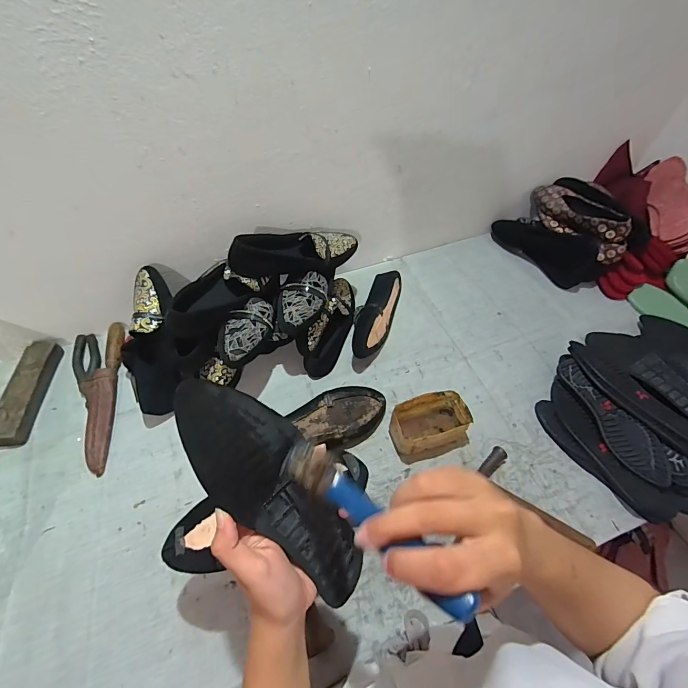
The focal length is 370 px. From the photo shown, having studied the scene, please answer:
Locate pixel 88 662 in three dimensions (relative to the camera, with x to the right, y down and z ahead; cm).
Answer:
(-31.8, 39.5, 45.5)

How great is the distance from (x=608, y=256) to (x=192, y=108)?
2.815 ft

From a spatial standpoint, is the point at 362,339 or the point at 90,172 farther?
the point at 362,339

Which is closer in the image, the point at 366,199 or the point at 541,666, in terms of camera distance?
the point at 541,666

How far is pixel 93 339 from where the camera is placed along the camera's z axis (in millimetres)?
744

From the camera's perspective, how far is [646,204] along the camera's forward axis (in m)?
0.898

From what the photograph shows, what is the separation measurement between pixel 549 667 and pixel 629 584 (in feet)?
0.363

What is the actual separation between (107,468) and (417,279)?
28.55 inches

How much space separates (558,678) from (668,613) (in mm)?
114

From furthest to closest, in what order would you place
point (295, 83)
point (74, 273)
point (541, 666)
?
point (74, 273), point (295, 83), point (541, 666)

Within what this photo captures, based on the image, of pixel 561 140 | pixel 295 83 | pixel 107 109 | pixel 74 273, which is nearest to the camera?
pixel 107 109

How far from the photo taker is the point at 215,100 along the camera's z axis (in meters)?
0.520

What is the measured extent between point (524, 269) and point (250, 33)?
2.371ft

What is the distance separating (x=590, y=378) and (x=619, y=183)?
60.5 centimetres

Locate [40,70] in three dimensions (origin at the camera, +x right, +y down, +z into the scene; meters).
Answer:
(-0.356, -0.320, 0.429)

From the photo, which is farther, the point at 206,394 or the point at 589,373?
the point at 589,373

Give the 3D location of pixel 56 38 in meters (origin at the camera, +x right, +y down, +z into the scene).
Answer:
(-0.328, -0.347, 0.417)

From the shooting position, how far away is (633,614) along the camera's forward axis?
0.964 ft

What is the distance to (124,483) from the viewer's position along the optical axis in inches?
23.13

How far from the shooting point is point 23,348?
0.703 m

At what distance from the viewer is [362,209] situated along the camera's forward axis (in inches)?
30.12

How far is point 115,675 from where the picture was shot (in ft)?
1.460

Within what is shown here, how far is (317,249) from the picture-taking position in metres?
0.656
